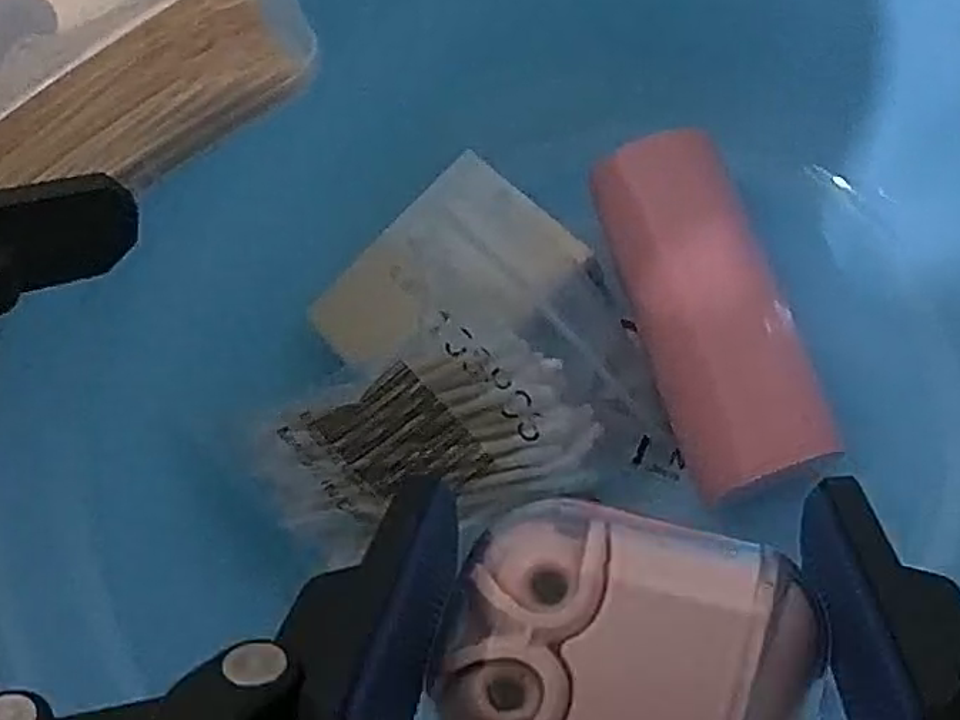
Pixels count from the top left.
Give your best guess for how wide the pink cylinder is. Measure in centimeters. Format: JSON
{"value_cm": 3.1}
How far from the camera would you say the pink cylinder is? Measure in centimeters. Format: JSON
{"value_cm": 17.6}
